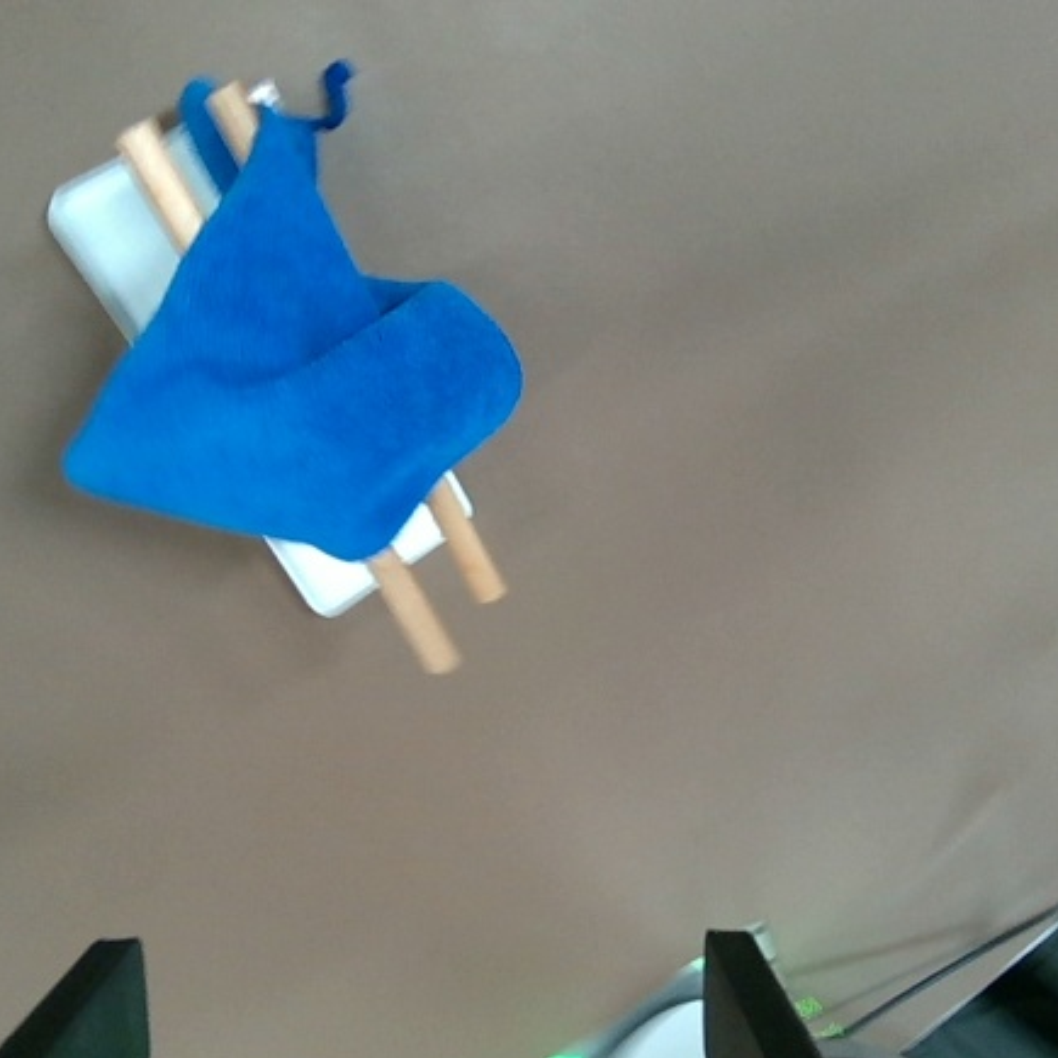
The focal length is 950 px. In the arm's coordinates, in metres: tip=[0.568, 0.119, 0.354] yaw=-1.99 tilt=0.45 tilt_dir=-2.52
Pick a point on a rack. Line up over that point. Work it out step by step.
Rack: pixel (98, 224)
Spot straight below the gripper: (196, 524)
Gap right in the image ≈ -0.028 m
Gap up in the image ≈ 0.144 m
Image right, in the arm's axes = (cos(yaw), sin(yaw)) = (cos(-1.99), sin(-1.99)) = (-0.407, -0.913)
Image up, in the arm's axes = (-sin(yaw), cos(yaw)) = (0.913, -0.407)
Move = gap right · image right + gap up · image up = -0.028 · (-0.407, -0.913) + 0.144 · (0.913, -0.407) = (0.143, -0.033) m
Target = tip + move = (0.568, 0.119) + (0.143, -0.033) = (0.711, 0.086) m
Length of the move = √(0.143² + (-0.033)²) = 0.147 m
Lined up already (within 0.02 m)? 0.147 ≥ 0.02, so no
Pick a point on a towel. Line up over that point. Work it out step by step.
Towel: pixel (290, 380)
Spot straight below the gripper: (196, 524)
Gap right in the image ≈ 0.026 m
Gap up in the image ≈ 0.081 m
Image right, in the arm's axes = (cos(yaw), sin(yaw)) = (cos(-1.99), sin(-1.99)) = (-0.407, -0.913)
Image up, in the arm's axes = (-sin(yaw), cos(yaw)) = (0.913, -0.407)
Move = gap right · image right + gap up · image up = 0.026 · (-0.407, -0.913) + 0.081 · (0.913, -0.407) = (0.063, -0.057) m
Target = tip + move = (0.568, 0.119) + (0.063, -0.057) = (0.631, 0.062) m
Length of the move = √(0.063² + (-0.057)²) = 0.085 m
Lined up already (within 0.02 m)? 0.085 ≥ 0.02, so no
